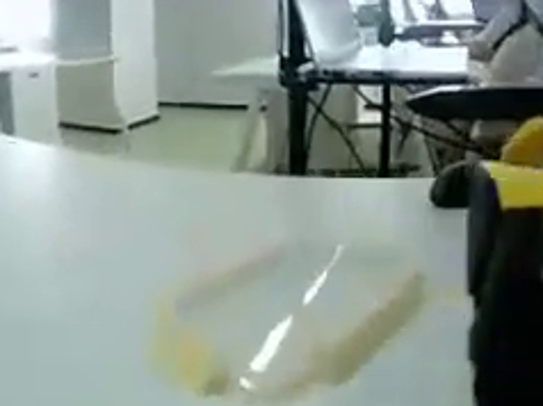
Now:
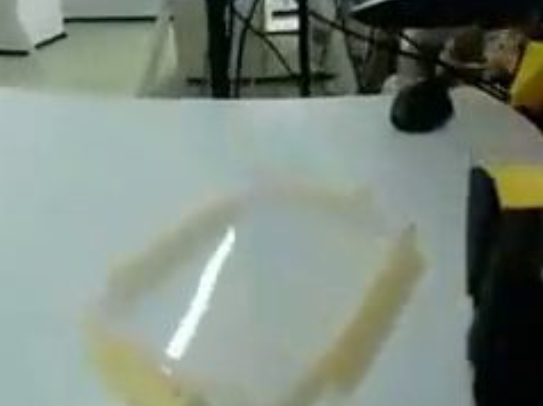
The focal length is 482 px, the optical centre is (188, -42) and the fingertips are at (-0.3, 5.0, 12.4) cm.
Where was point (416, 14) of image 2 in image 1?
[462, 107]
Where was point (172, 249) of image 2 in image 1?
[226, 279]
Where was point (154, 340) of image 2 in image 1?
[203, 336]
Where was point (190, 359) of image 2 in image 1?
[228, 349]
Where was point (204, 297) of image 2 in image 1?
[247, 311]
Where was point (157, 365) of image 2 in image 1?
[201, 351]
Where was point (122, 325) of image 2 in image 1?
[180, 325]
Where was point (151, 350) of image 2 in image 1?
[200, 342]
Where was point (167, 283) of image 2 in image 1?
[219, 301]
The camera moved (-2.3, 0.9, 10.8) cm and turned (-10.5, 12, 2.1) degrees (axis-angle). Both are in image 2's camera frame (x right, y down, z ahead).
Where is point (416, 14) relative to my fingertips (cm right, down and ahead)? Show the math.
In image 1: (462, 107)
Lens distortion: too large to triangulate
Depth by eye ≈ 32.7 cm
Right of the camera ≈ 16.9 cm
Down from the camera ≈ 4.2 cm
From the fingertips = (right, down, depth) - fingertips = (16.9, 4.2, 32.7) - (-0.3, 5.0, 12.4) = (17.2, -0.8, 20.3) cm
Between the fingers? no
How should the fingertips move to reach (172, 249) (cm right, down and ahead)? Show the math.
In image 1: (226, 279)
Lens distortion: too large to triangulate
Depth by eye ≈ 29.6 cm
Right of the camera ≈ -1.2 cm
Down from the camera ≈ 20.7 cm
From the fingertips = (right, down, depth) - fingertips = (-1.2, 20.7, 29.6) - (-0.3, 5.0, 12.4) = (-0.9, 15.7, 17.2) cm
Between the fingers? no
